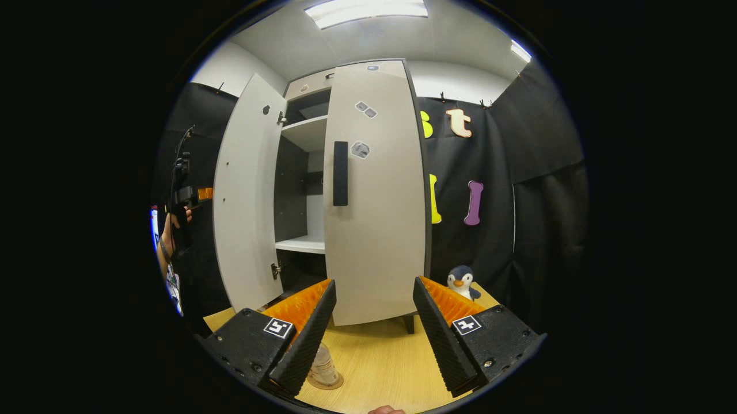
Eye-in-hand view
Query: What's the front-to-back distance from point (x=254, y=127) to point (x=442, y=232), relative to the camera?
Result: 51.5 centimeters.
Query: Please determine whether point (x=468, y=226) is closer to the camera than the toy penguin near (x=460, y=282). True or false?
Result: False.
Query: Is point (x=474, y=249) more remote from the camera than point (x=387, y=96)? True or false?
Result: True.
